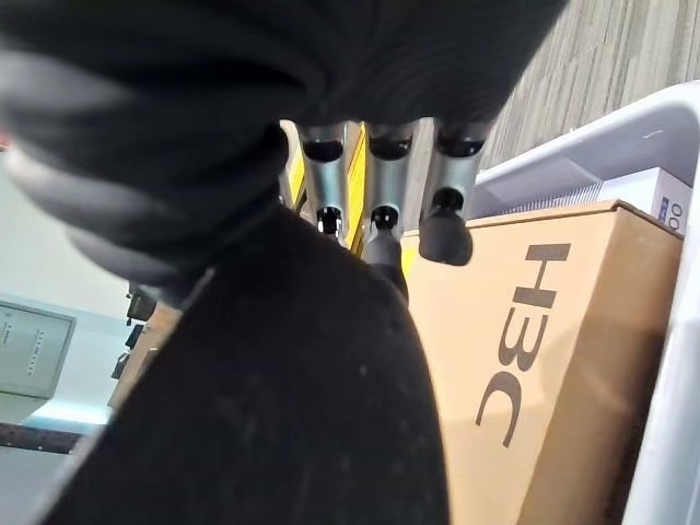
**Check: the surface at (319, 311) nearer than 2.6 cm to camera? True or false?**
False

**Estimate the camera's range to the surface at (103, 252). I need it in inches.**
2.4

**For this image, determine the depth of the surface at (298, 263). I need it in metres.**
0.067

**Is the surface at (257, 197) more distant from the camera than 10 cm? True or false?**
False

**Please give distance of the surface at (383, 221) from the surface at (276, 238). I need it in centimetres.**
6.5

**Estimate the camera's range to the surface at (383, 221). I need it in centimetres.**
12.5

